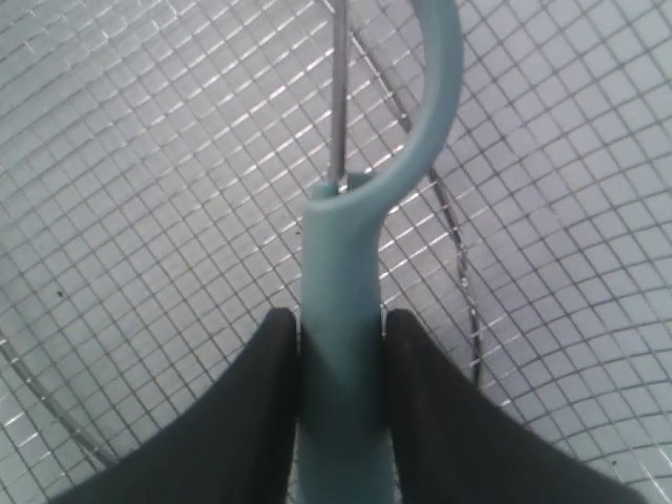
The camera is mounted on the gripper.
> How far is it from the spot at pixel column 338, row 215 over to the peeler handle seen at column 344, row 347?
1.0 in
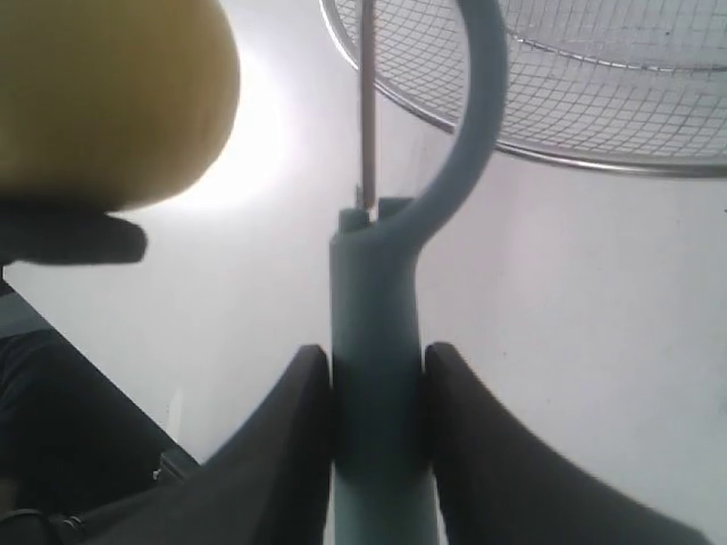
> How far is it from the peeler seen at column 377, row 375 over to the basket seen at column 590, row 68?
8.3 in
